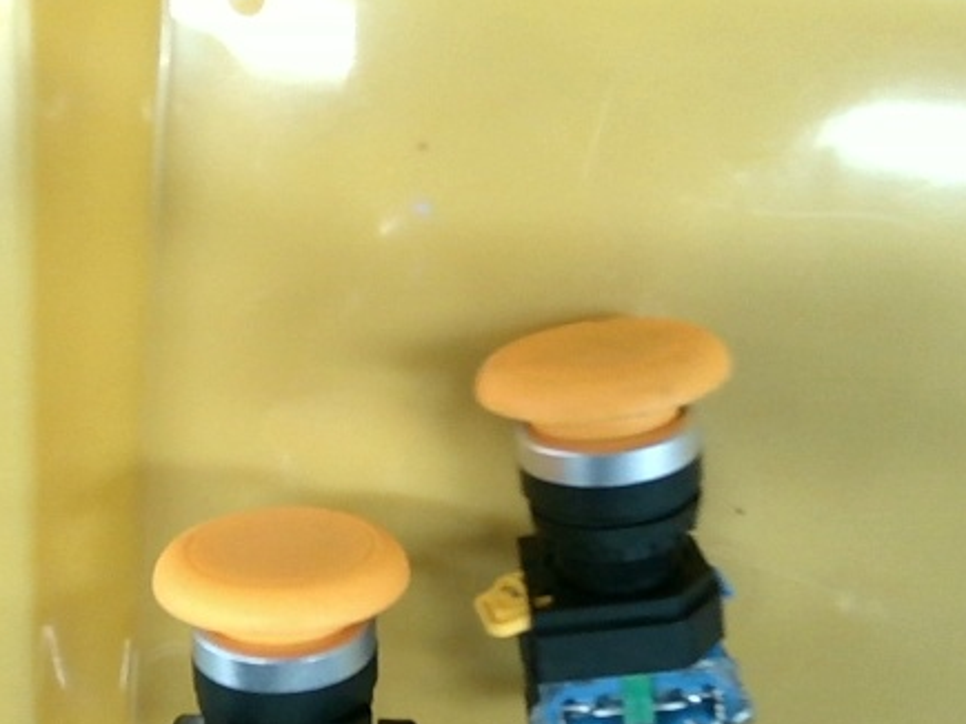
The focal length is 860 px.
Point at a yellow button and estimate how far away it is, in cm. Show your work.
Pixel: (274, 580)
Edge pixels: (154, 579), (407, 579)
Span in the image = 407 - 154 = 253 px
Physical span ≈ 4.3 cm
Depth = focal length * physical span / span in the image = 860 * 4.3 / 253 = 14.6 cm
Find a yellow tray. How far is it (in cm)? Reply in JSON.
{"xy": [407, 143], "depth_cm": 14.8}
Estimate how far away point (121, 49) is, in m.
0.138
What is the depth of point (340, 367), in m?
0.162
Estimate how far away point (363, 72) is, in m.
0.145
